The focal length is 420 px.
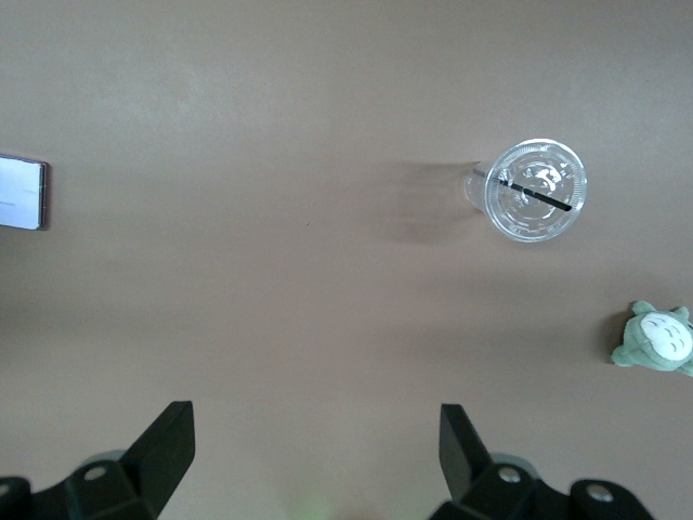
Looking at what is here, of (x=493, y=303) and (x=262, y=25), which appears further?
(x=493, y=303)

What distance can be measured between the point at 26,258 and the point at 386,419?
0.537 metres

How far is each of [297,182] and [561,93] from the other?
13.63 inches

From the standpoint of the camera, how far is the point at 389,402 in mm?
601

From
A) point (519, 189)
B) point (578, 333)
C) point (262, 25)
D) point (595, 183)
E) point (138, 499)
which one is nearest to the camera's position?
point (138, 499)

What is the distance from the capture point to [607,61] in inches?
19.95

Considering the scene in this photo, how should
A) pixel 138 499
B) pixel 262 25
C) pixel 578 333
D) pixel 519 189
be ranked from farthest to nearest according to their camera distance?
pixel 578 333 → pixel 262 25 → pixel 519 189 → pixel 138 499

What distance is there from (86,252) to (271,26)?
37.3cm

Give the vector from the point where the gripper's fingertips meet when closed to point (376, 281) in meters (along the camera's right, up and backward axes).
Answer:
(0.047, 0.034, -0.398)

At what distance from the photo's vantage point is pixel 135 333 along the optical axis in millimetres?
573

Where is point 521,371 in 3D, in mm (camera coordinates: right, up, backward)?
(245, -155, -593)

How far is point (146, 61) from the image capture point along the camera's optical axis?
500mm

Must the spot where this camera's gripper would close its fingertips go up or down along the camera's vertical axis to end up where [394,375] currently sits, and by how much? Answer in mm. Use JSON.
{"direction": "down", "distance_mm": 101}

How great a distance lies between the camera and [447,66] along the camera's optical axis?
1.659ft

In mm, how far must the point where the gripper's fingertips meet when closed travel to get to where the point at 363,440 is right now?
494

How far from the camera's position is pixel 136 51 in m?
0.498

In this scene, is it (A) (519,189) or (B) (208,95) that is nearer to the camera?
(A) (519,189)

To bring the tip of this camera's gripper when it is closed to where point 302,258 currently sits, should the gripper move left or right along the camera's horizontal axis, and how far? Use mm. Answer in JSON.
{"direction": "left", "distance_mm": 51}

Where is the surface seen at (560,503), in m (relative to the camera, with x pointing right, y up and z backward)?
(0.051, -0.058, -0.100)

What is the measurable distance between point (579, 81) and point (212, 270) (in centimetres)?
52.2

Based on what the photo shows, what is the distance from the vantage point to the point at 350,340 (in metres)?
0.579

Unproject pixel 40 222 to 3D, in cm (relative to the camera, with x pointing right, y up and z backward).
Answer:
(-39.3, 5.0, -52.9)

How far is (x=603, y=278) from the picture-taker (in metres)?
0.565

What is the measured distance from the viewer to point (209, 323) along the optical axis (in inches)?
22.50

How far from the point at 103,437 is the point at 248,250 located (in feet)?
1.174

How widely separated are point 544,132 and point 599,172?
0.091 m
